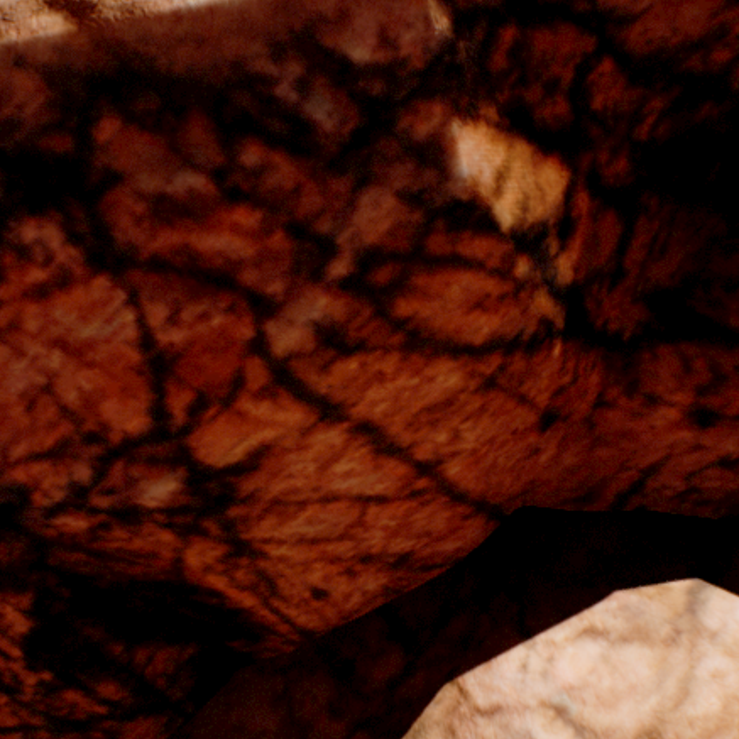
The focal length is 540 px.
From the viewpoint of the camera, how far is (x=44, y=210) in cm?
292

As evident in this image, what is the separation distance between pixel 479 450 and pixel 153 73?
305 cm

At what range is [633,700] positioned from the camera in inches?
136

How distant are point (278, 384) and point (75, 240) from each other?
4.67ft

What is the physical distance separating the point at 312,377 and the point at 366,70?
66.5 inches

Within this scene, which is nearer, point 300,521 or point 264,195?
point 264,195

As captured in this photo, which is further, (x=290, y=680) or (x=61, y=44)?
(x=290, y=680)

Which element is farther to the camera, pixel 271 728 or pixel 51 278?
pixel 271 728

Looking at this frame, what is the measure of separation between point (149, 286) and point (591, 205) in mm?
2828

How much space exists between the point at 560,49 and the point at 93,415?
3.58m

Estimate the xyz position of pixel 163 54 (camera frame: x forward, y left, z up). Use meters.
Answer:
(2.81, 1.10, 1.65)

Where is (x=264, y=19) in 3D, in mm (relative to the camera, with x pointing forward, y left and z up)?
(2828, 557, 1802)

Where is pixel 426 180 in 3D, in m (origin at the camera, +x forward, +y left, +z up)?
(3.04, -0.29, 1.02)

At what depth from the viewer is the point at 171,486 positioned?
3.37 meters

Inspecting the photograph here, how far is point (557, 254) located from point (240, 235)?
1.96 metres

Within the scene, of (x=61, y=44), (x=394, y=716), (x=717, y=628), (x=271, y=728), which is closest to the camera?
(x=61, y=44)

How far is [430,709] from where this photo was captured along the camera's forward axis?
3922mm

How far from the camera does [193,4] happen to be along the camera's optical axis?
278 centimetres

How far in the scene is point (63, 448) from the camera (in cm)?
326

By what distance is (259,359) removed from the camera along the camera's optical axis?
3.21 meters

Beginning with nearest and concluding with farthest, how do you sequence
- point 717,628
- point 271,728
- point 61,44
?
1. point 61,44
2. point 717,628
3. point 271,728

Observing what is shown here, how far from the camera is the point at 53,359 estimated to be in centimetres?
311

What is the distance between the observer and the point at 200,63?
284 centimetres
